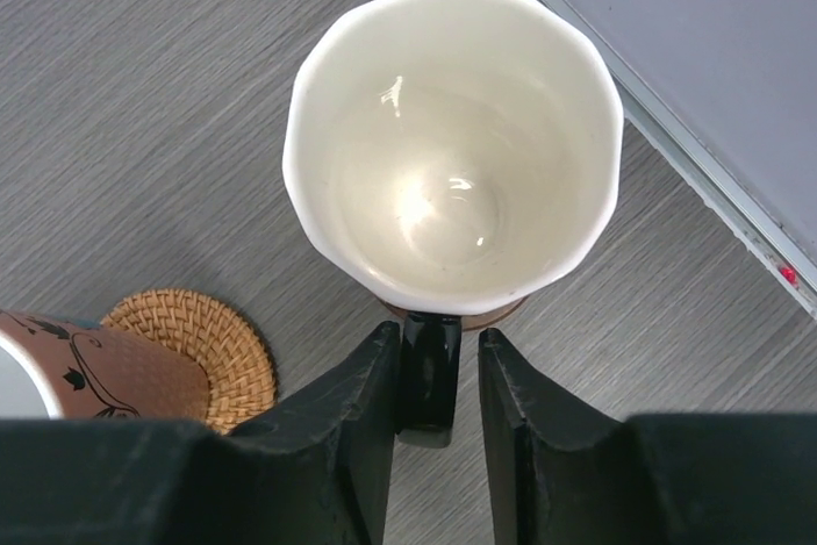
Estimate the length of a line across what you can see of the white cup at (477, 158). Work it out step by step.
Actual size ≈ 7.5 cm
Edge pixels: (284, 158), (618, 158)
Size in pixels = 618 - 284 = 334 px
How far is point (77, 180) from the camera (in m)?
0.243
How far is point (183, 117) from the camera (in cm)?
24.6
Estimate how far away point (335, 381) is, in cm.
10.0
